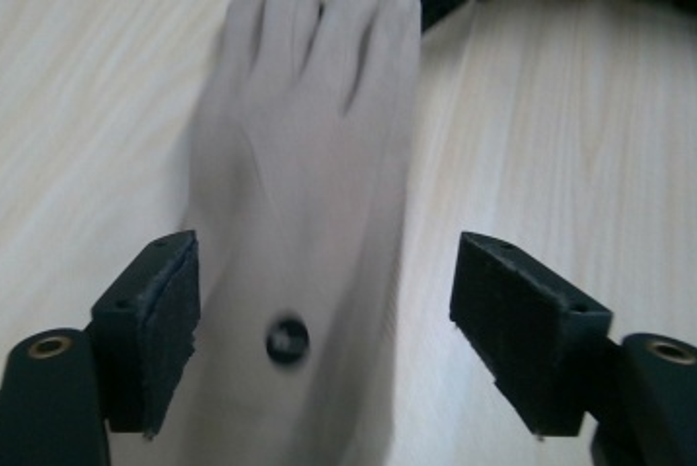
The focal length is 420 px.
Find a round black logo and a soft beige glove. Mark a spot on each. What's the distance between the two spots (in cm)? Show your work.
Round black logo: pixel (289, 338), depth ≈ 14.8 cm
Soft beige glove: pixel (302, 129), depth ≈ 18.8 cm
Difference in the image plane ≈ 8.3 cm
Depth difference = 18.8 - 14.8 = 4.0 cm
Straight-line distance = √(difference in the image plane² + depth difference²) = √(8.3² + 4.0²) = 9.2 cm
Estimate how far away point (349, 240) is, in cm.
16.9
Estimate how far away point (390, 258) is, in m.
0.169
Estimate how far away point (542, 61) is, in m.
0.227
